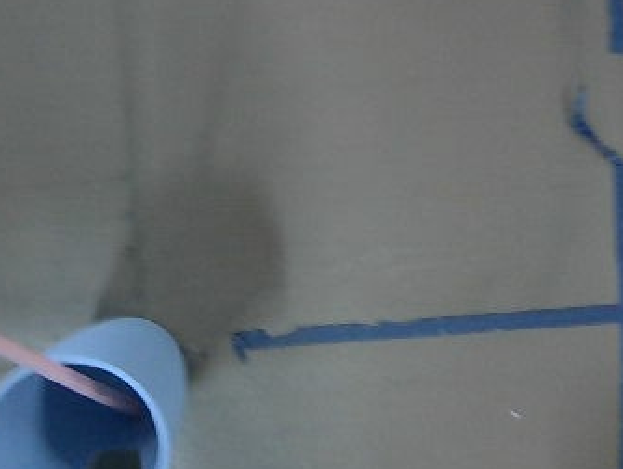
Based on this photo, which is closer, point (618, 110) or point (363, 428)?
point (618, 110)

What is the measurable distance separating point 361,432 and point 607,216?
17.2cm

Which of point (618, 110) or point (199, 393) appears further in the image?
point (199, 393)

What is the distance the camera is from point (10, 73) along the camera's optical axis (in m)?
0.439

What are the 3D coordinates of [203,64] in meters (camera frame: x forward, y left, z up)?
(0.434, 0.055, 0.087)

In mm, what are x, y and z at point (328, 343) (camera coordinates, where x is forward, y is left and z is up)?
(459, -9, -57)

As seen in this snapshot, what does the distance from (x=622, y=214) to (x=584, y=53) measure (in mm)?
86

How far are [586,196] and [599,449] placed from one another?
0.447 ft

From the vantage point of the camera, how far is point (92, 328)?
1.396 ft

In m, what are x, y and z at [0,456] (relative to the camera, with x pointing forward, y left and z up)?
(0.377, 0.130, -0.093)

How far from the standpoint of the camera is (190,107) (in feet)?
1.439

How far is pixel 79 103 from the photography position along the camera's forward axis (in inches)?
17.33

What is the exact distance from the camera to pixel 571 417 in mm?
463

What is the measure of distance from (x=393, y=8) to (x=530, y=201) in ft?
0.402

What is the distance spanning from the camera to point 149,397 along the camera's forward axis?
1.174 ft

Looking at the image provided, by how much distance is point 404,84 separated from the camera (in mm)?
433

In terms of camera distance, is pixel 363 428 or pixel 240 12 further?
pixel 363 428

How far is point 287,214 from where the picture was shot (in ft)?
1.468

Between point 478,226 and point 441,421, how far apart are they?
0.106 meters

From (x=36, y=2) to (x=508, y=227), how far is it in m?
0.268

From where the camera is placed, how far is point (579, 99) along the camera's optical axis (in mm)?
431
